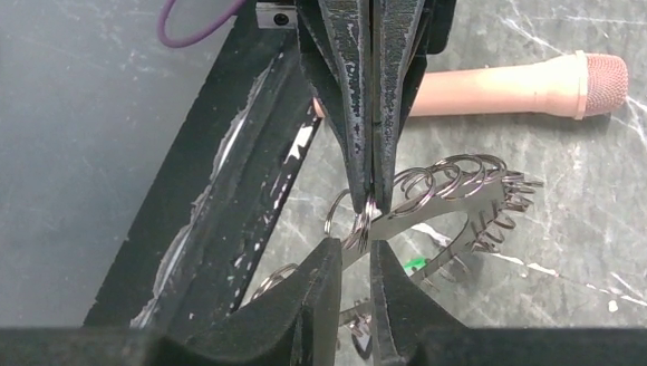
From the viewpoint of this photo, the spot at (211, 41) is 47 centimeters away.
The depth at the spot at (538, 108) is 35 centimeters.
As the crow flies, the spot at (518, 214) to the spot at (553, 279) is 5 centimeters.
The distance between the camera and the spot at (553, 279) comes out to 33 centimeters.
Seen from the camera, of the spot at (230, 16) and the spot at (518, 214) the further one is the spot at (230, 16).
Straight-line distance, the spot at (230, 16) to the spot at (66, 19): 19 centimeters.
